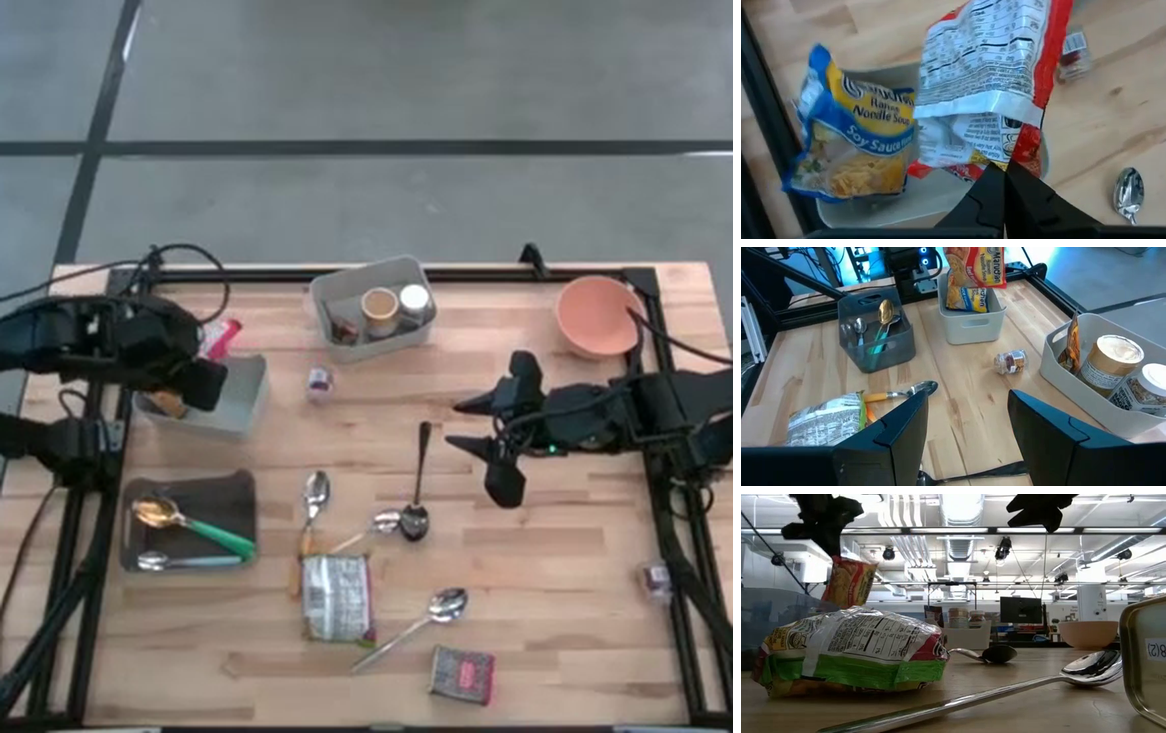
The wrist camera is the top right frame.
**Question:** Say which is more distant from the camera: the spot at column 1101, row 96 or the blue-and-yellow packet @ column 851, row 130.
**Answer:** spot at column 1101, row 96

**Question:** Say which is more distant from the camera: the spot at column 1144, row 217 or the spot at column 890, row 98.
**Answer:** spot at column 1144, row 217

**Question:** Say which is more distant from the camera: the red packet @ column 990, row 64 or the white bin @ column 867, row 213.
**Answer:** white bin

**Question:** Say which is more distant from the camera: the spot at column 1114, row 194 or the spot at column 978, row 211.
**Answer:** spot at column 1114, row 194

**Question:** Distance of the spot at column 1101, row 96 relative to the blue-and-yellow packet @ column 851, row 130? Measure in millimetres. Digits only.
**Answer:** 287

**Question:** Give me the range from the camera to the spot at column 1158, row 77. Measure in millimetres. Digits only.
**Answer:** 326

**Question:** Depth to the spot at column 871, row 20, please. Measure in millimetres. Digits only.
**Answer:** 321

